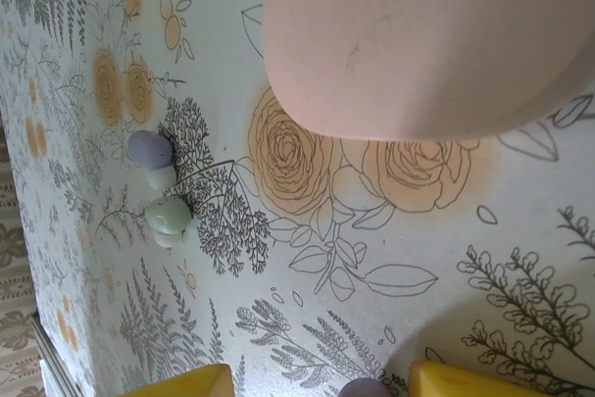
Where in the image do you see a pink case, and how far from the camera (in cm)?
Answer: <441, 59>, 5 cm
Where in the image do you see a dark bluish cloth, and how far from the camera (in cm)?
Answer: not in the image
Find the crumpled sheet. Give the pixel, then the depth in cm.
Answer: no crumpled sheet visible
